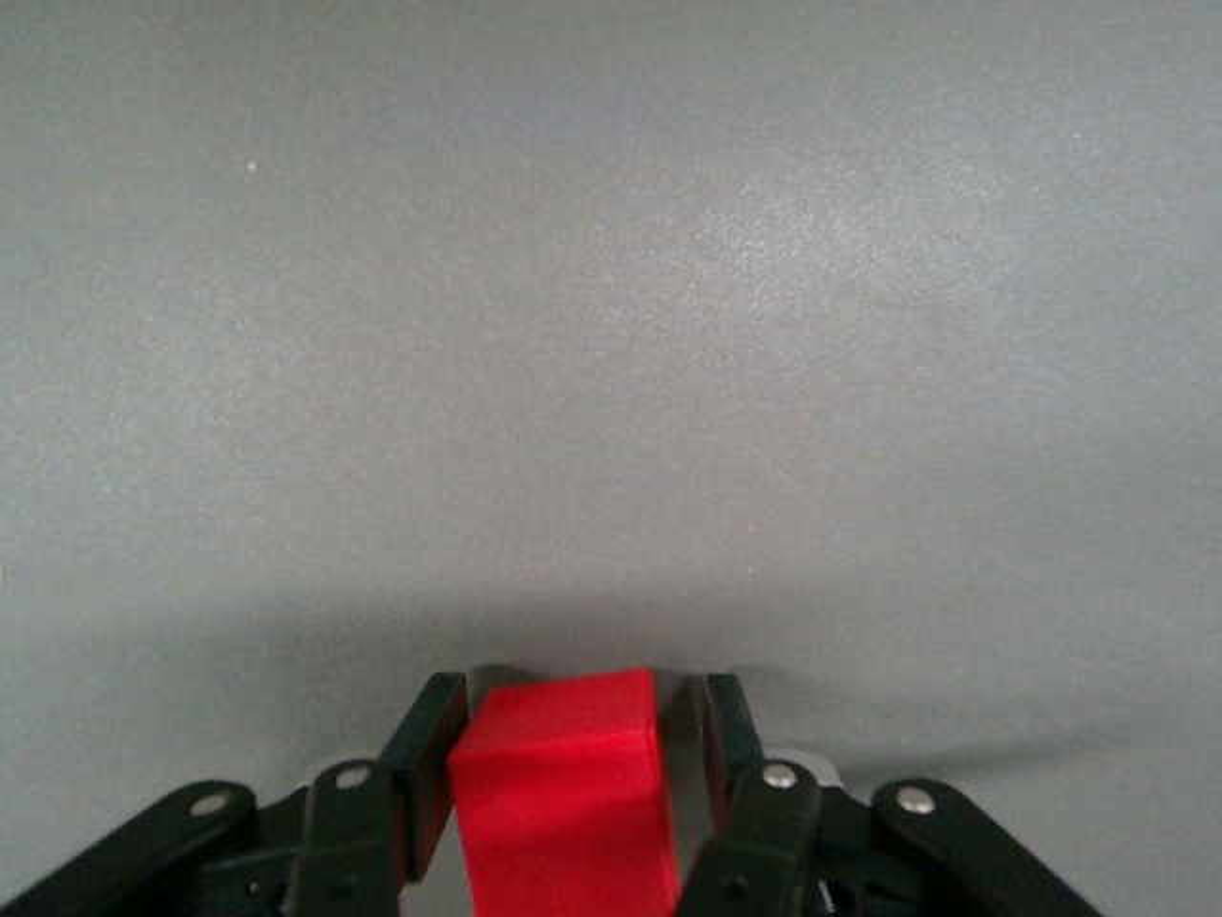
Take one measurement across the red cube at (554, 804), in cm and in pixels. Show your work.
True span ≈ 3.5 cm
Edges: (456, 817), (666, 790)
Span in pixels = √((666 − 456)² + (817 − 790)²) = 212 px
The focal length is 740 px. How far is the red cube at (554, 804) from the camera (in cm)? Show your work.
Distance from the camera = focal length × true span ÷ span in pixels = 740 × 3.5 ÷ 212 = 12.2 cm
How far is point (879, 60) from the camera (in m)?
0.157
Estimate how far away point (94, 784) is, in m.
0.162
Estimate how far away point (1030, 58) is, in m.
0.157
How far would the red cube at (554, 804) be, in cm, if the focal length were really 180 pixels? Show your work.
Distance from the camera = focal length × true span ÷ span in pixels = 180 × 3.5 ÷ 212 = 3.0 cm
